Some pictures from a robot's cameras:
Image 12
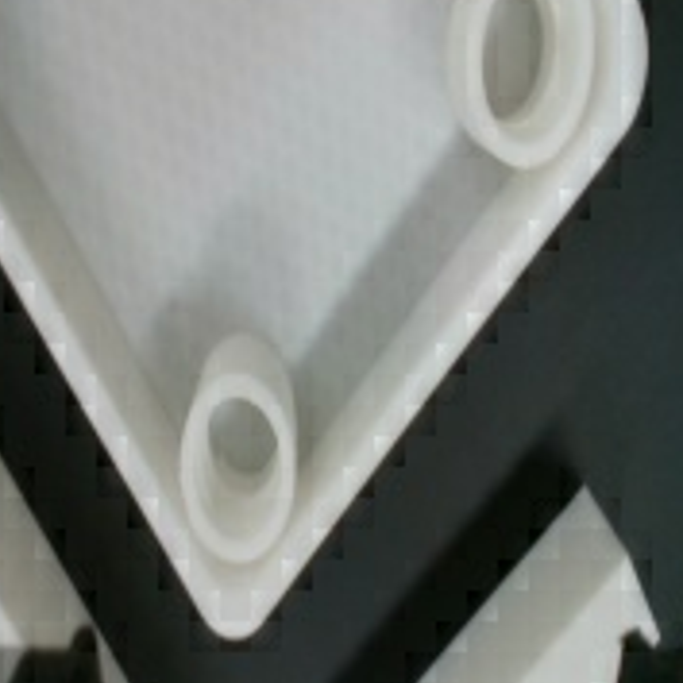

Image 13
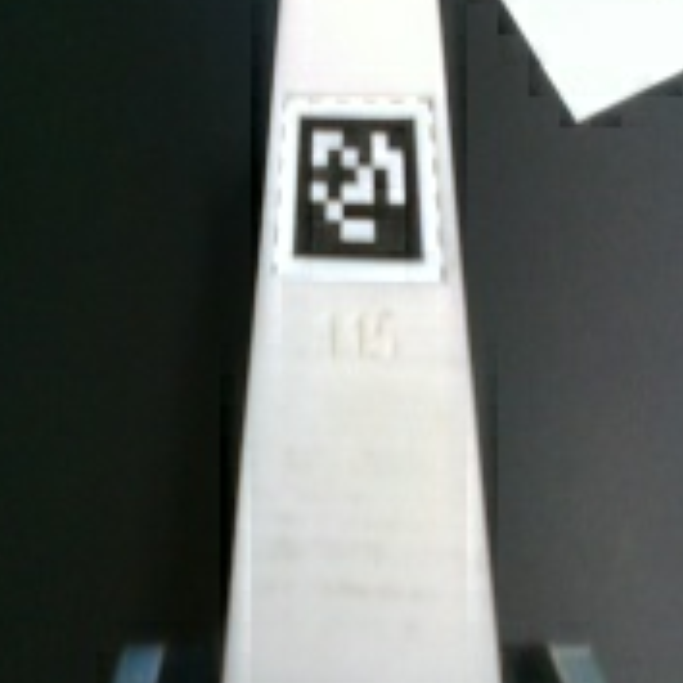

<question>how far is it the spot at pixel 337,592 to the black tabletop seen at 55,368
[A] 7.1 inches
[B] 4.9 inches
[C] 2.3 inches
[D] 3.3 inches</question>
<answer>[D] 3.3 inches</answer>
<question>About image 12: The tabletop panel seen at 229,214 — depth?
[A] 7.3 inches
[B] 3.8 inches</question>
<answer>[A] 7.3 inches</answer>
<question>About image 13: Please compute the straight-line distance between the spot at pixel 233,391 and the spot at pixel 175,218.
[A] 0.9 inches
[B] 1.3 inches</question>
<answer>[B] 1.3 inches</answer>
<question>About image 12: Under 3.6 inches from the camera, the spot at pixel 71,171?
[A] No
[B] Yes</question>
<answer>[A] No</answer>
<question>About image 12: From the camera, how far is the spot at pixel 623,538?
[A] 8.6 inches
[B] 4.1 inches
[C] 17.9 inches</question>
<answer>[A] 8.6 inches</answer>
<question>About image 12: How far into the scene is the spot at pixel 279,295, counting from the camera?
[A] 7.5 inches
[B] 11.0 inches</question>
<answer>[A] 7.5 inches</answer>
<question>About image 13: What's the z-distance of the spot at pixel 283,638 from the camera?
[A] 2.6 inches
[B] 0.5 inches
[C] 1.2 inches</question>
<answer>[A] 2.6 inches</answer>
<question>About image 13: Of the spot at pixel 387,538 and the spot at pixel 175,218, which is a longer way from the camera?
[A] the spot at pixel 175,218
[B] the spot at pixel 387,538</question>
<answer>[A] the spot at pixel 175,218</answer>
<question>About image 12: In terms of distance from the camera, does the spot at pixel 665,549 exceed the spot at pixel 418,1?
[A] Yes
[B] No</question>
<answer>[A] Yes</answer>
